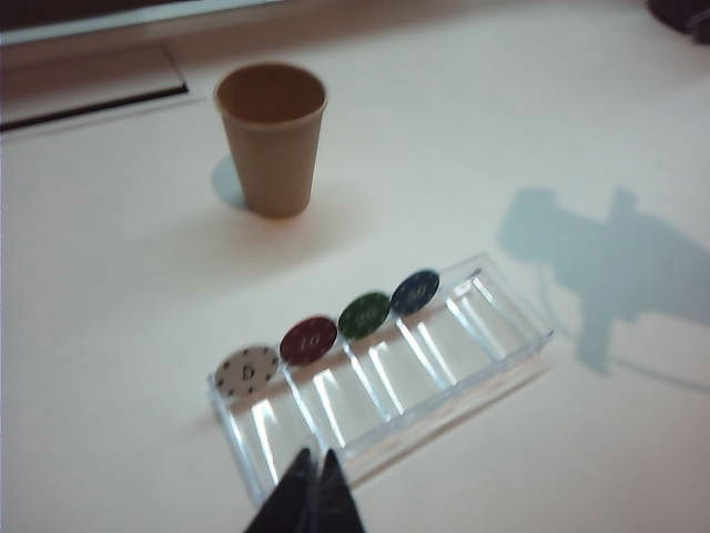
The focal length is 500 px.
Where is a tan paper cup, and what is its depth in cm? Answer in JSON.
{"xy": [270, 104], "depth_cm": 37.6}
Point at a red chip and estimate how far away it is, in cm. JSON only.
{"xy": [312, 338], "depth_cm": 30.6}
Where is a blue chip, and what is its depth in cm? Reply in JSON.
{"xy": [417, 289], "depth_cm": 33.4}
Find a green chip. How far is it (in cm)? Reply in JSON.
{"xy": [368, 311], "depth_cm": 31.9}
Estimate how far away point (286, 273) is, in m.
0.364
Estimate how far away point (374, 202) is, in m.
0.417
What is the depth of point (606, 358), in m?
0.346
